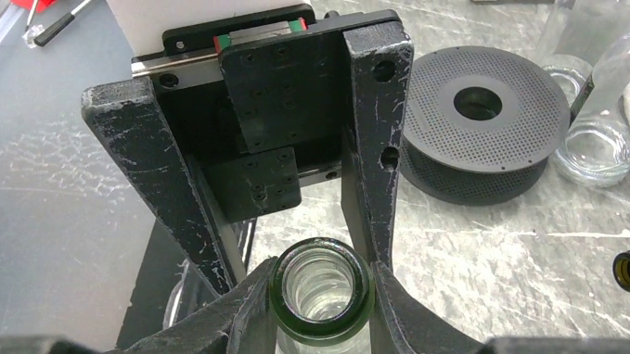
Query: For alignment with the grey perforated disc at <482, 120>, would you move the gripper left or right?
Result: That's right.
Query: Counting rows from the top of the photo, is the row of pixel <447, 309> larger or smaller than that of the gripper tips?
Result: The row number is larger for pixel <447, 309>.
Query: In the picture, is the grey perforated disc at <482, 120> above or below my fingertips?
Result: The grey perforated disc at <482, 120> appears above the fingertips in the picture.
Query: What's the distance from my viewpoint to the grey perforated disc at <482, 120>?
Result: Estimated at 46.9 cm.
